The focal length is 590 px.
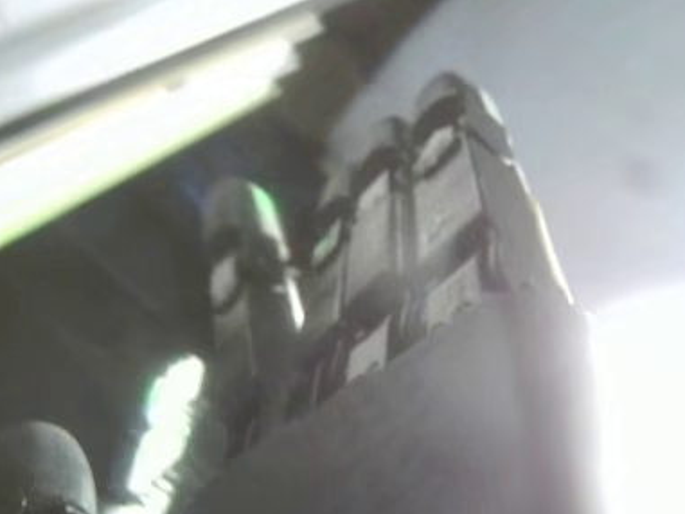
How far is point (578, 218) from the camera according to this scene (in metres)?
0.317

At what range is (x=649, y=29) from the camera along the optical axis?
252 mm

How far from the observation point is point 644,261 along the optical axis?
301 mm

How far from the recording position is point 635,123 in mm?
273

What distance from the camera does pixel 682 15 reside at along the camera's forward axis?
241mm

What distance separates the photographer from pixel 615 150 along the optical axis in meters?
0.285

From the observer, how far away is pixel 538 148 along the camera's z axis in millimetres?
314

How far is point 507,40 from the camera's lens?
29.9 centimetres
